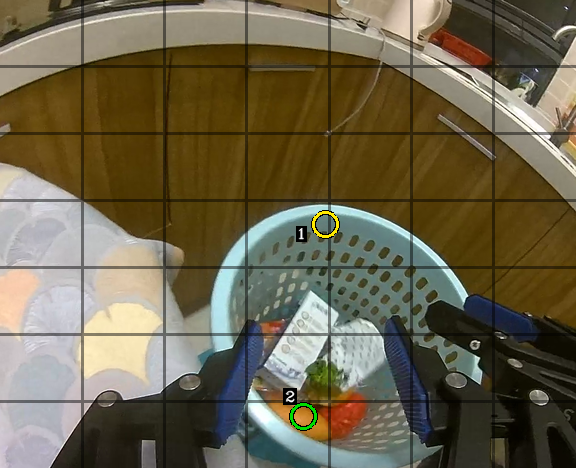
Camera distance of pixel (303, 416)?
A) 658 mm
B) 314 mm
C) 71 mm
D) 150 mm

B)

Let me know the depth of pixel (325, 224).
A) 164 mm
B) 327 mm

B)

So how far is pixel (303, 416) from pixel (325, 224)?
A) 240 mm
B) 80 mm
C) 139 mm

A)

